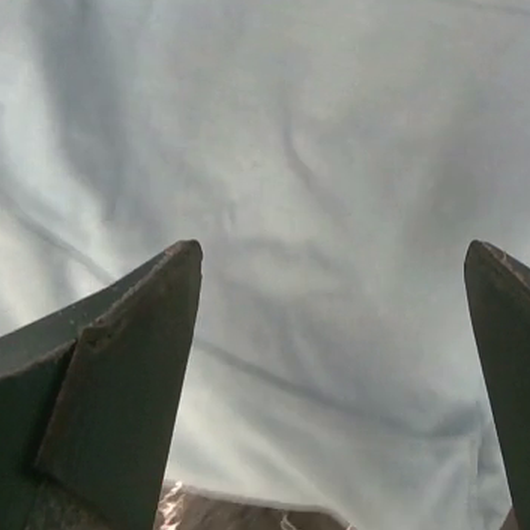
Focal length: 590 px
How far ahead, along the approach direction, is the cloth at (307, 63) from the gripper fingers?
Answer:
Looks like 0.102 metres.
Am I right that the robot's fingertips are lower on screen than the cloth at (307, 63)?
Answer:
Yes.
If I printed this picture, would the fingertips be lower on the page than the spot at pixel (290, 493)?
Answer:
No.
